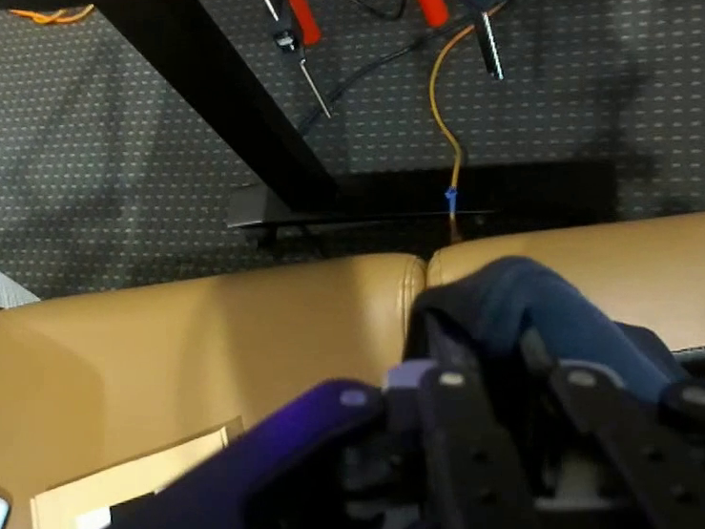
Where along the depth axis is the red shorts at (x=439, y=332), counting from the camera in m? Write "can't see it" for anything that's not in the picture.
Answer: can't see it
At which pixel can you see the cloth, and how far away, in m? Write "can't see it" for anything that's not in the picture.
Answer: (x=568, y=325), 0.148 meters
